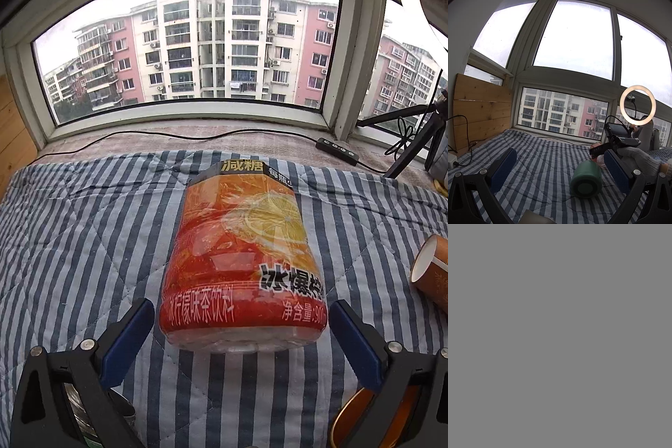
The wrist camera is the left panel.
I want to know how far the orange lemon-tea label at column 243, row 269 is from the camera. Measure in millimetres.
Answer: Roughly 79 mm from the viewpoint.
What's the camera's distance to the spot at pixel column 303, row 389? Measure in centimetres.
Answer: The depth is 10 cm.
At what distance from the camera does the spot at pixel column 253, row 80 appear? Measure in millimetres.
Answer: Close to 314 mm.
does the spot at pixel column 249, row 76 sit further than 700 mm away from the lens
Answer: No
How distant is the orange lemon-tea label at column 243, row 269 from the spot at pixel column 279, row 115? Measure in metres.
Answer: Around 0.33 m.
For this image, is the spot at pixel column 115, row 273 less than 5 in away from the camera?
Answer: No
